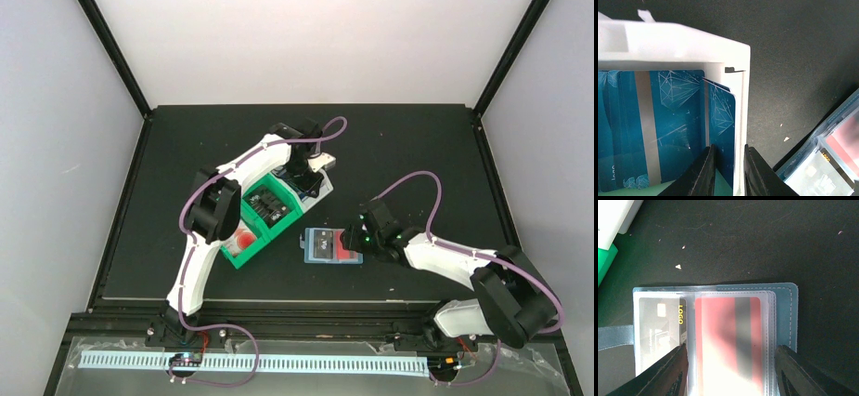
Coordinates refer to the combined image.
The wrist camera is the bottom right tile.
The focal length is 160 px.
How much greater is the camera distance to the black card at column 659, row 322 than to the red-and-white card at column 728, row 335? Measure in millimeters. Digits only. Answer: 27
From the camera's point of view, is pixel column 650, row 368 or pixel column 668, row 214 farther away? Answer: pixel column 668, row 214
distance from camera to pixel column 801, row 231? Measure in millimeters. Digits only. Answer: 100
Pixel column 700, row 250 or pixel column 771, row 213, farther from camera? Answer: pixel column 700, row 250
what is distance between the black card at column 659, row 322 and the red-and-white card at column 728, row 335
Measure in millimeters. Digits only. Answer: 65
Taking 250 mm as the threshold, is pixel column 724, row 280 beyond it from the camera? True or false? Answer: False
Can you measure pixel column 771, row 213 to pixel column 668, row 214? Measure in millimeters. Digits only. Answer: 98
